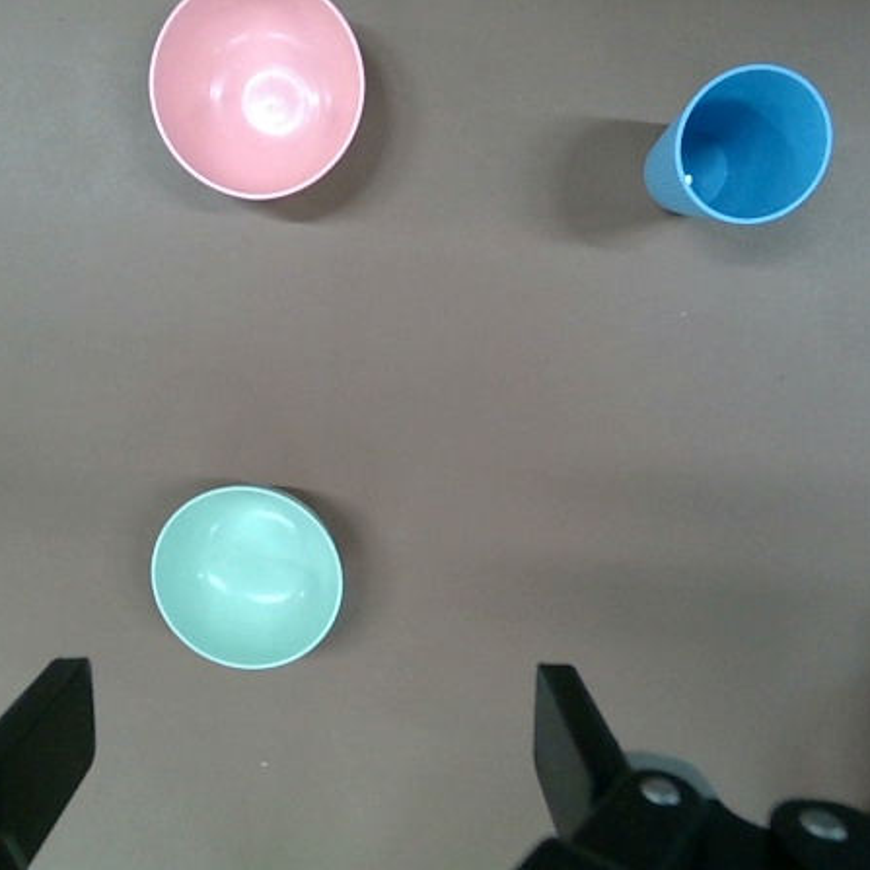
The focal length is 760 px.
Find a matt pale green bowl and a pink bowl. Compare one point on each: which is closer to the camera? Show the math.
Matt pale green bowl: at (246, 577), depth ≈ 57.2 cm
Pink bowl: at (255, 67), depth ≈ 50.3 cm
Depths: 50.3 < 57.2
Closer to the camera: pink bowl
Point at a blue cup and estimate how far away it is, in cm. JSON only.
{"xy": [744, 154], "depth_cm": 47.8}
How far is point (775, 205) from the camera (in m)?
0.427
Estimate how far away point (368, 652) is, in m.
0.582
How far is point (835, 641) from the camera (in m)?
0.554
